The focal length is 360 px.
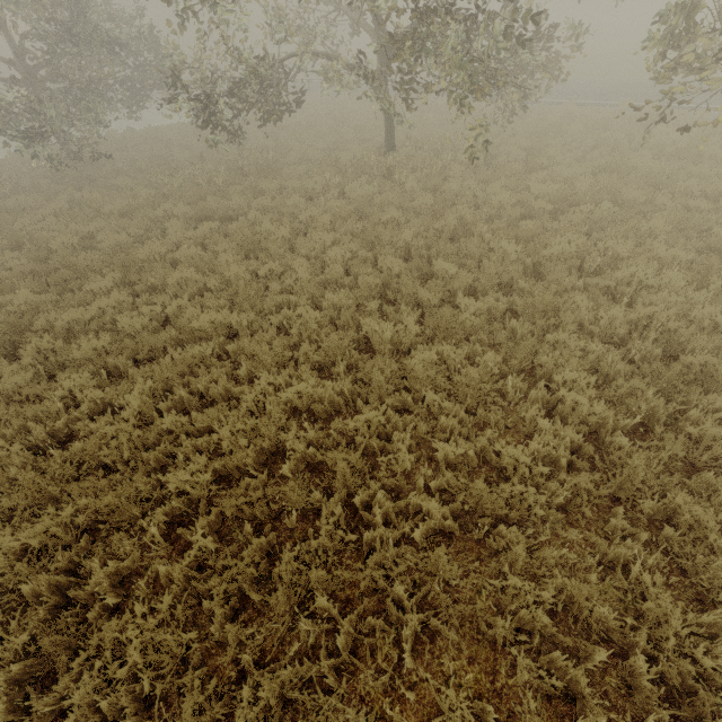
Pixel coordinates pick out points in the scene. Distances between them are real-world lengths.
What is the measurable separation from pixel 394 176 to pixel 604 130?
943 cm

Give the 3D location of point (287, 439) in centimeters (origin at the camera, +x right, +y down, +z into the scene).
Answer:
(-95, 101, 464)

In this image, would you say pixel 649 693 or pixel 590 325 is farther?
pixel 590 325

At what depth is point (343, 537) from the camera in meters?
4.02

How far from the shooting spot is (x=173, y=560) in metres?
4.01

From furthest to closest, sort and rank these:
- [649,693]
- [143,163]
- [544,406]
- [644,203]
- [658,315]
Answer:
1. [143,163]
2. [644,203]
3. [658,315]
4. [544,406]
5. [649,693]

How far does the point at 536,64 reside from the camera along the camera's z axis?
35.8 feet

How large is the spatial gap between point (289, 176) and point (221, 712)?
14.1 metres

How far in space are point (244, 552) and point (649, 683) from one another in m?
3.56

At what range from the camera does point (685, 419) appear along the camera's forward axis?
452 cm

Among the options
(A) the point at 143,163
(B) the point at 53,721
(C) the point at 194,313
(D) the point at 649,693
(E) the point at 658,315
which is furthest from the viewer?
(A) the point at 143,163

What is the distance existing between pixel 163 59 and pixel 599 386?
22.7m

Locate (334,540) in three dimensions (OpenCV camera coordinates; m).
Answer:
(-0.29, 1.95, 3.91)

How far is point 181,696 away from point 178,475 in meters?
1.96

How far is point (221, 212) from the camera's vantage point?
35.2ft

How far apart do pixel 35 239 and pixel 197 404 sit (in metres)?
9.00

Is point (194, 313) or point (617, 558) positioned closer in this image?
point (617, 558)

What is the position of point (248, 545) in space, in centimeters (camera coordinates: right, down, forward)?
(-115, 189, 370)

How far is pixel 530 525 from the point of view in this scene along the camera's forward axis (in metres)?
3.94

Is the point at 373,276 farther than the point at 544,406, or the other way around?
the point at 373,276

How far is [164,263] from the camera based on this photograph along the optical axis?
8938 millimetres

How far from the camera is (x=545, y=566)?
3.64m

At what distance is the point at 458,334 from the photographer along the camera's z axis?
5957 mm
